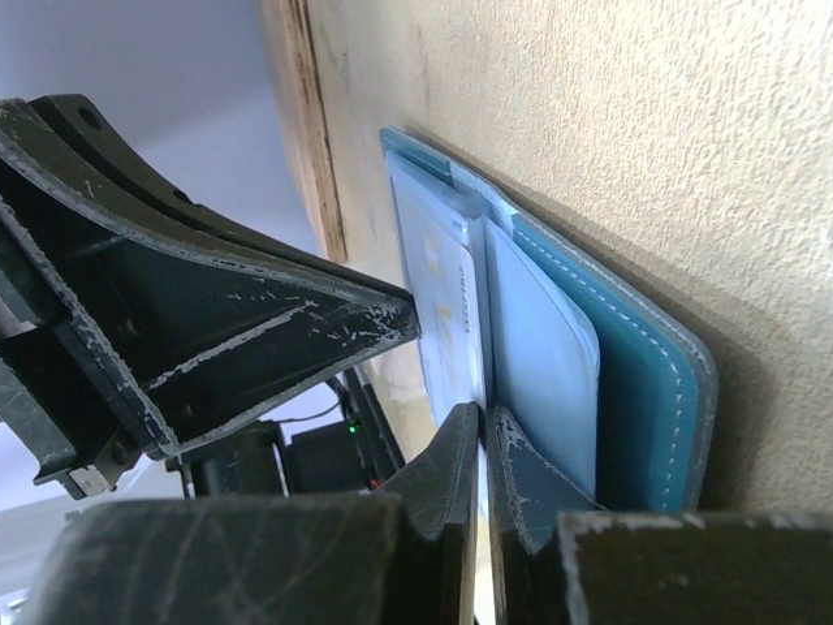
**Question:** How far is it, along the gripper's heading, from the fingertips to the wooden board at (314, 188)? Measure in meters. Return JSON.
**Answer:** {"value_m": 0.247}

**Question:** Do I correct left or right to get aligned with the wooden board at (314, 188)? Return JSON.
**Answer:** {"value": "left"}

